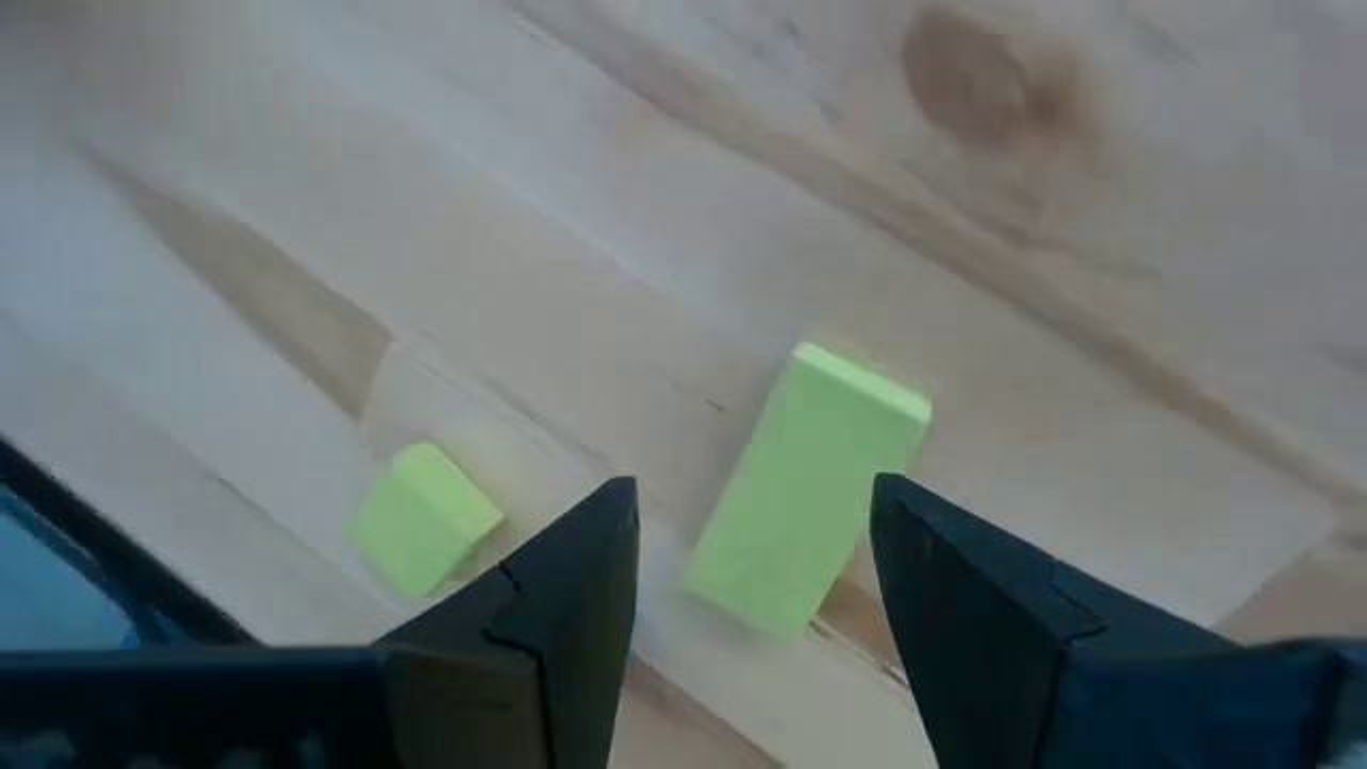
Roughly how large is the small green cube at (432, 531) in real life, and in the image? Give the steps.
Actual size ≈ 3.2 cm
Opposite edges: (378, 477), (462, 562)
Apparent size = √((462 - 378)² + (562 - 477)²) = 120 px
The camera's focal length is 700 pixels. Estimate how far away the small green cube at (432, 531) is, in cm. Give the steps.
Distance = focal length × actual size / apparent size = 700 × 3.2 / 120 = 18.7 cm
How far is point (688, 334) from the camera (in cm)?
15.9
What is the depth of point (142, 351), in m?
0.215
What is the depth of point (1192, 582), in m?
0.142
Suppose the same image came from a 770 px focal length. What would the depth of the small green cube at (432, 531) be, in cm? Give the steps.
Distance = focal length × actual size / apparent size = 770 × 3.2 / 120 = 20.5 cm
